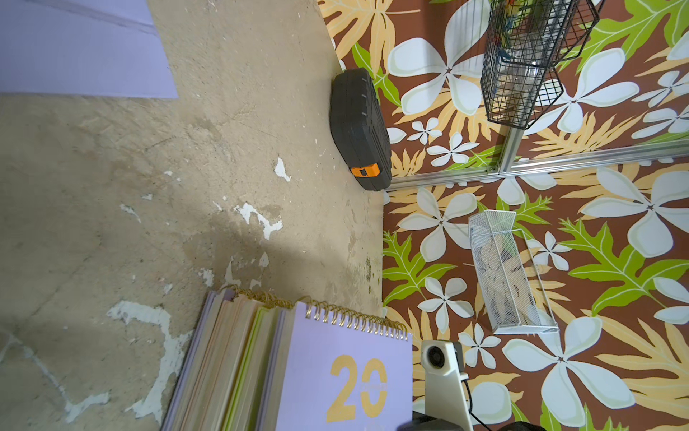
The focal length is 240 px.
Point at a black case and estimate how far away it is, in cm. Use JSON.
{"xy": [357, 124], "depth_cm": 39.5}
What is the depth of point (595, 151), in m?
0.68
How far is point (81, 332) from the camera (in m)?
0.11
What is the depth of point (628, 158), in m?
0.66
